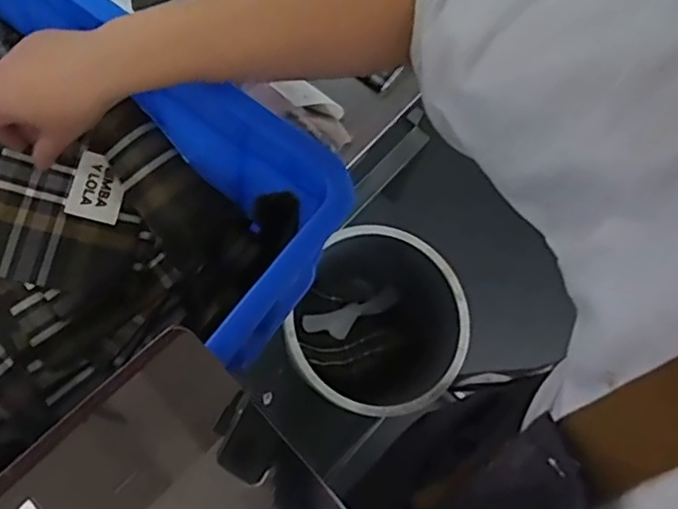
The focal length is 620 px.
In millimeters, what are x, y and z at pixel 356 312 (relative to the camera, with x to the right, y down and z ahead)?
(27, 102, 1149)

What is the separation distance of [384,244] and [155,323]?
53.4 centimetres

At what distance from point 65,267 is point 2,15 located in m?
0.272

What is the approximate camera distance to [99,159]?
0.487 metres

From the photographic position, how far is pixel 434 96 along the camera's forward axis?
0.340 metres

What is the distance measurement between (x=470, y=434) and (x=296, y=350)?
1.388 feet

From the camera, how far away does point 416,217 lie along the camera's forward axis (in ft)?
4.205

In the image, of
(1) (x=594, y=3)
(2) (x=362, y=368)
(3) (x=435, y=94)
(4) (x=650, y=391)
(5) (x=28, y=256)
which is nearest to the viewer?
(4) (x=650, y=391)

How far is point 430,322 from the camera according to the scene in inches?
44.12

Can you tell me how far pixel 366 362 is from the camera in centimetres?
105.1

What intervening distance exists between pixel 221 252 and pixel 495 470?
26.4cm

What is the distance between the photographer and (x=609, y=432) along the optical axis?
245mm

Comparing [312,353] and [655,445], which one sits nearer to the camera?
[655,445]

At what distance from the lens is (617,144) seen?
0.818 ft

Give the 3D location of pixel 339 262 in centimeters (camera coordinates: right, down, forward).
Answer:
(-0.2, 1.2, 111.2)

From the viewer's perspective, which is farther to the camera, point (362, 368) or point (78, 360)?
point (362, 368)

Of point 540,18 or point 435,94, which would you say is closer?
point 540,18

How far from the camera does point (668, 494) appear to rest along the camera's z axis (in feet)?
0.757

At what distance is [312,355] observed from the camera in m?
1.061

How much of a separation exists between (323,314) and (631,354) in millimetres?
880

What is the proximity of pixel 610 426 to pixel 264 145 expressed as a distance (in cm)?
27.2

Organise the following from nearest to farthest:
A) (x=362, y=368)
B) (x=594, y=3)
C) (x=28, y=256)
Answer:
1. (x=594, y=3)
2. (x=28, y=256)
3. (x=362, y=368)

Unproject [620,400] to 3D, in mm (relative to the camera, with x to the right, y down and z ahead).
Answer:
(96, 50, 237)
